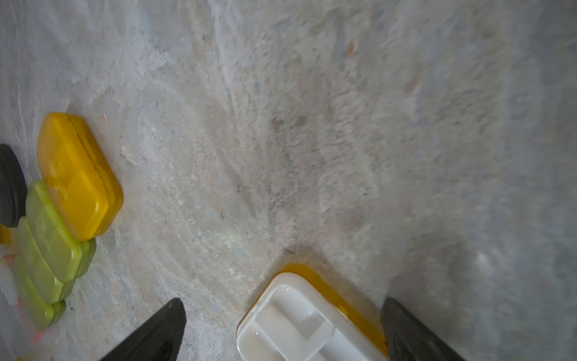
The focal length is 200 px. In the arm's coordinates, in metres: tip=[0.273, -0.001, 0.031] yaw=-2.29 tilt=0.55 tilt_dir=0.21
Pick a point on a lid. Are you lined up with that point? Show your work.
Lid: pixel (67, 253)
Spot straight below the gripper: (299, 280)
Error right in the image ≈ -0.243 m
Error up in the image ≈ -0.026 m, after correcting for the viewing angle (in raw pixels, the point is above the landing spot)
Image right, in the arm's axes = (cos(yaw), sin(yaw)) = (cos(-2.29), sin(-2.29)) = (-0.659, -0.752)
Image up, in the arm's axes = (-sin(yaw), cos(yaw)) = (0.752, -0.659)
Move = error right · image right + error up · image up = -0.243 · (-0.659, -0.752) + (-0.026) · (0.752, -0.659) = (0.141, 0.200) m
New position = tip + move = (0.273, -0.001) + (0.141, 0.200) = (0.414, 0.199) m
Distance to move = √(0.141² + 0.200²) = 0.245 m
Lined up (within 0.02 m)? 0.245 ≥ 0.02, so no
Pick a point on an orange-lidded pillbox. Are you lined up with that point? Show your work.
Orange-lidded pillbox: pixel (85, 191)
Spot straight below the gripper: (299, 280)
Error right in the image ≈ -0.182 m
Error up in the image ≈ 0.038 m
Image right, in the arm's axes = (cos(yaw), sin(yaw)) = (cos(-2.29), sin(-2.29)) = (-0.659, -0.752)
Image up, in the arm's axes = (-sin(yaw), cos(yaw)) = (0.752, -0.659)
Move = error right · image right + error up · image up = -0.182 · (-0.659, -0.752) + 0.038 · (0.752, -0.659) = (0.149, 0.112) m
New position = tip + move = (0.273, -0.001) + (0.149, 0.112) = (0.422, 0.111) m
Distance to move = √(0.149² + 0.112²) = 0.186 m
Lined up (within 0.02 m)? 0.186 ≥ 0.02, so no
